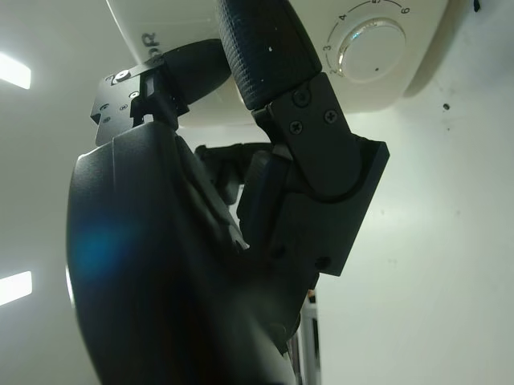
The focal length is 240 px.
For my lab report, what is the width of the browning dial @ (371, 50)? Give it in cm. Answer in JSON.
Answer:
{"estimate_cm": 2.9}
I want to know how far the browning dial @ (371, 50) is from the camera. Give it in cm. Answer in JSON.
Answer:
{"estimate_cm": 11.3}
